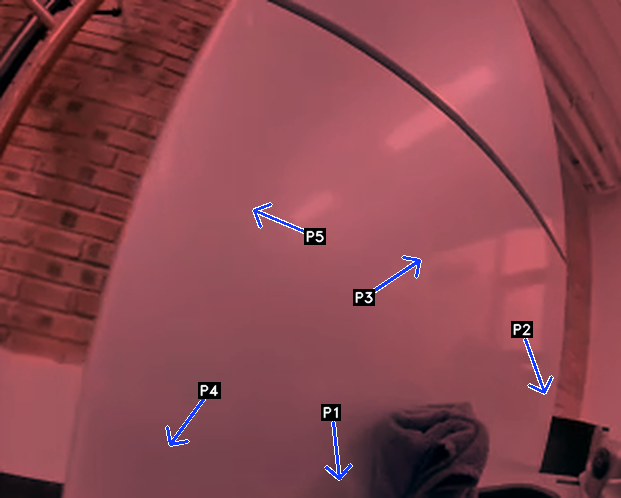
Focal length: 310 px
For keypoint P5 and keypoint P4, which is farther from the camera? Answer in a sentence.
Keypoint P5 is the more distant one.
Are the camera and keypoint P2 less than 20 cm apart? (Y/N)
N
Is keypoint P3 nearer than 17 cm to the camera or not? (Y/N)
N
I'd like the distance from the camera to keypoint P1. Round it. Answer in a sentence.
That's 15 cm.
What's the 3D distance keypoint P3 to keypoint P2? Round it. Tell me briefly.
Somewhere around 30 cm.
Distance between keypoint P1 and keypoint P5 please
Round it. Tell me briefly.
Close to 16 cm.
